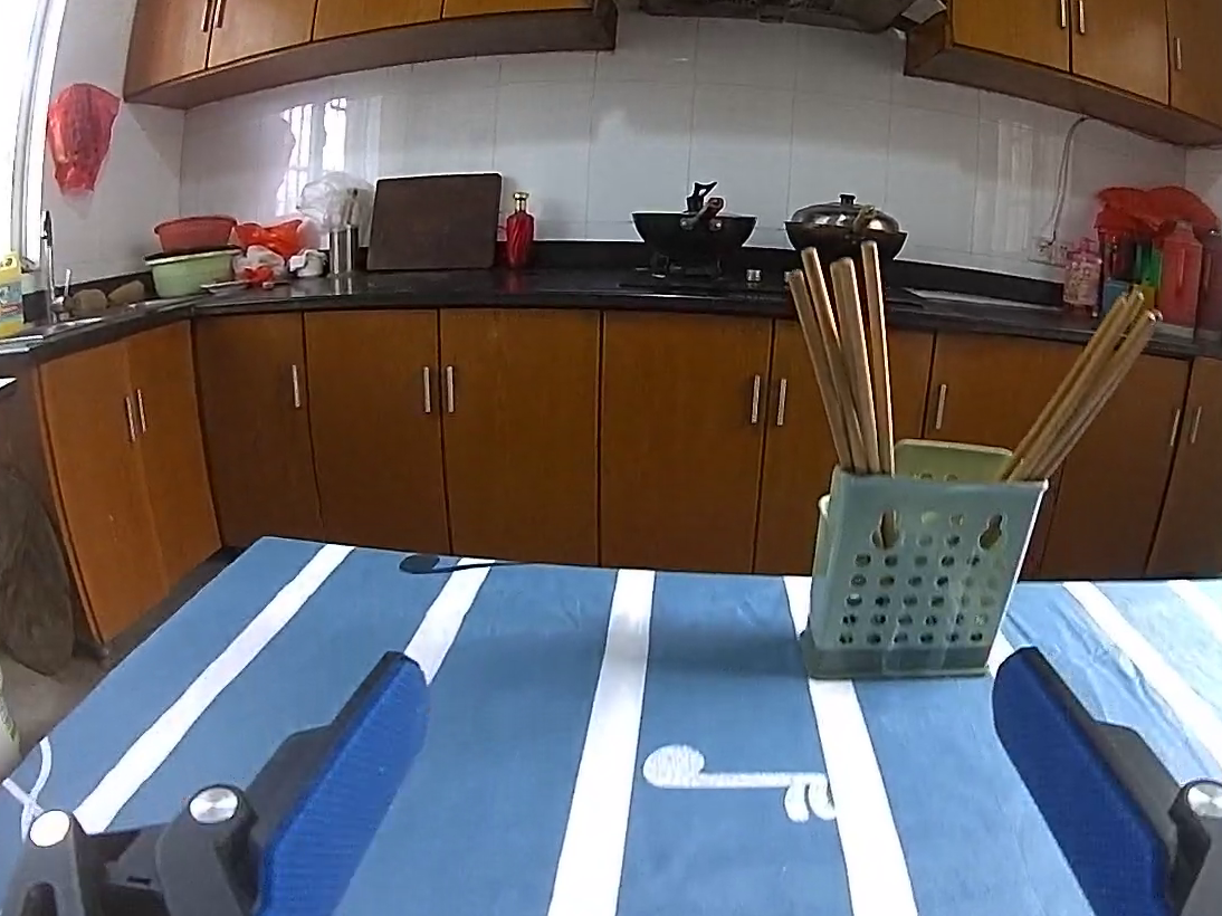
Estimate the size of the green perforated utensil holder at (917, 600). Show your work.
Actual size ≈ 15.4 cm
Edge pixels: (905, 675), (942, 443)
Apparent size = √((942 - 905)² + (675 - 443)²) = 235 px
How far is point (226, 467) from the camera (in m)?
1.54
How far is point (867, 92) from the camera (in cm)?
181.8
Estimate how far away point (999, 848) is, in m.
0.28
